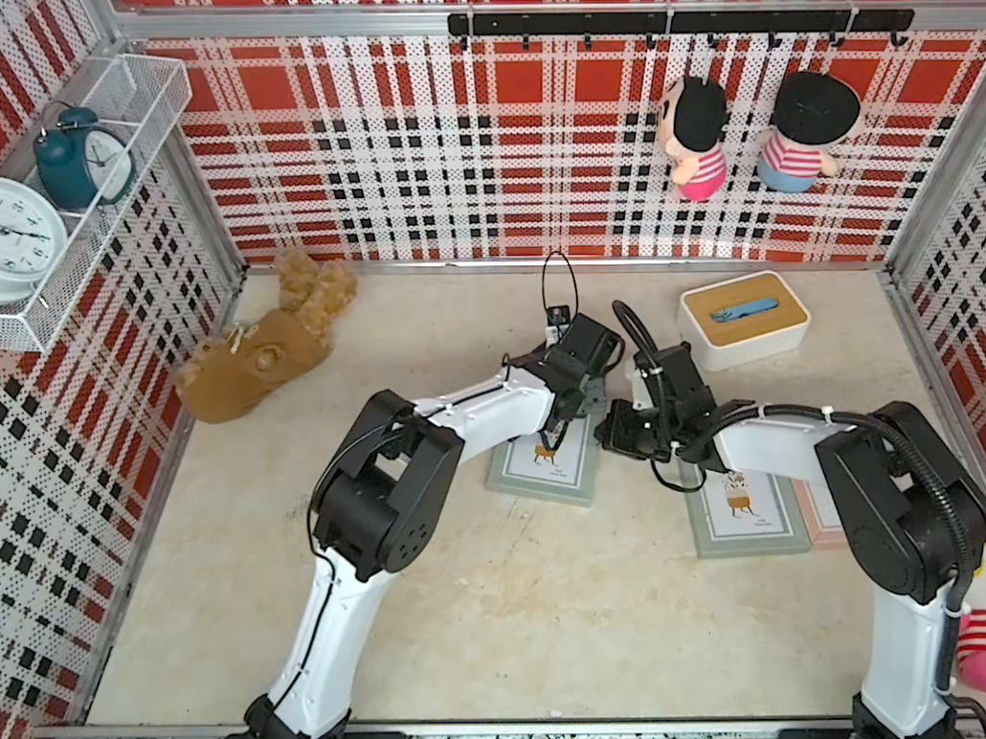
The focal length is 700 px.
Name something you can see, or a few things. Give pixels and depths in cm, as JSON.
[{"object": "doll with blue clothes", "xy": [796, 147], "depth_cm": 99.0}, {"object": "doll with pink clothes", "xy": [691, 134], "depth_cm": 95.1}]
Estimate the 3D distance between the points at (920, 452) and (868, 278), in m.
0.758
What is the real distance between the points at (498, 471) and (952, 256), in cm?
80.9
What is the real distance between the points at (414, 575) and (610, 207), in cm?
67.8
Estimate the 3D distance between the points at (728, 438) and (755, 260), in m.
0.639
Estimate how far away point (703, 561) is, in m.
0.902
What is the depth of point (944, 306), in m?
1.158
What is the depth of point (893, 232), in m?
1.225
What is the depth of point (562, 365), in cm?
81.8
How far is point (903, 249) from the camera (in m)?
1.221
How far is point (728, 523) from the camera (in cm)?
92.2
